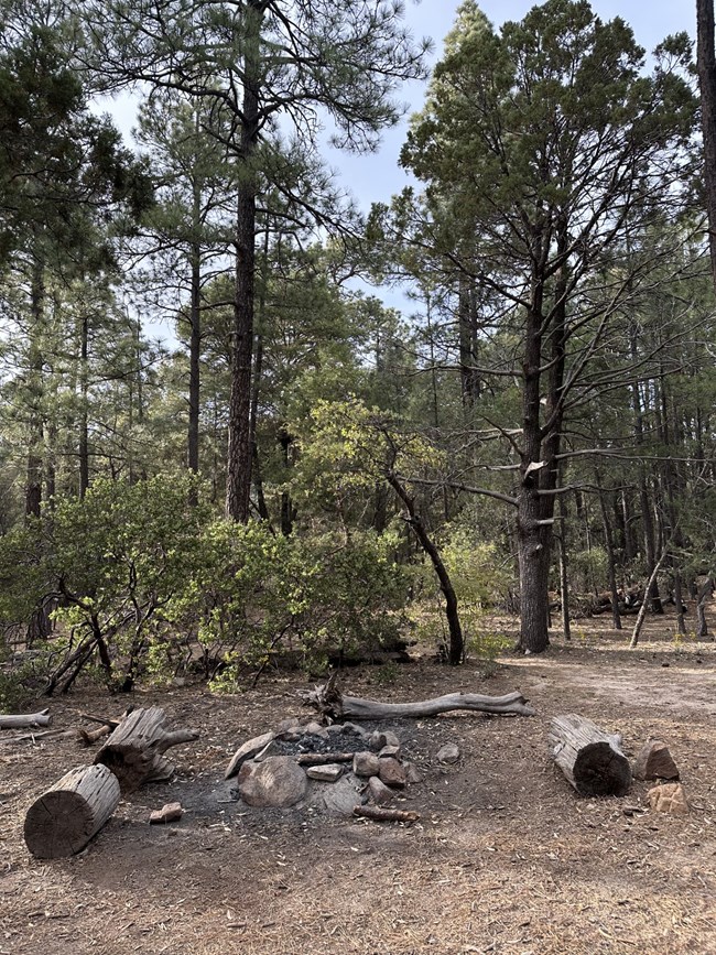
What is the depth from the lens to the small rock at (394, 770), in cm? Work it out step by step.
Edge pixels: (392, 757), (392, 788)
Real size parallel to the image plane: about 20.5 cm
Size in the image = 788 - 757 = 31 px
Focal length: about 590 px
Depth = focal length * real size / size in the image = 590 * 20.5 / 31 = 390.2 cm
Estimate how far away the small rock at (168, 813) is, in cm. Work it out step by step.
Edge pixels: (149, 817), (184, 811)
Real size parallel to the image plane: about 20.8 cm
Size in the image = sqrt((184 - 149)^2 + (817 - 811)^2) = 36 px
Depth = focal length * real size / size in the image = 590 * 20.8 / 36 = 340.9 cm
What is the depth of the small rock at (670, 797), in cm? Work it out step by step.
Edge pixels: (646, 798), (686, 798)
Real size parallel to the image plane: about 24.5 cm
Size in the image = 686 - 646 = 40 px
Depth = focal length * real size / size in the image = 590 * 24.5 / 40 = 361.4 cm
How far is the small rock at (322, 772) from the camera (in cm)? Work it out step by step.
Edge pixels: (306, 774), (343, 771)
Real size parallel to the image plane: about 24.7 cm
Size in the image = sqrt((343 - 306)^2 + (774 - 771)^2) = 37 px
Depth = focal length * real size / size in the image = 590 * 24.7 / 37 = 393.9 cm
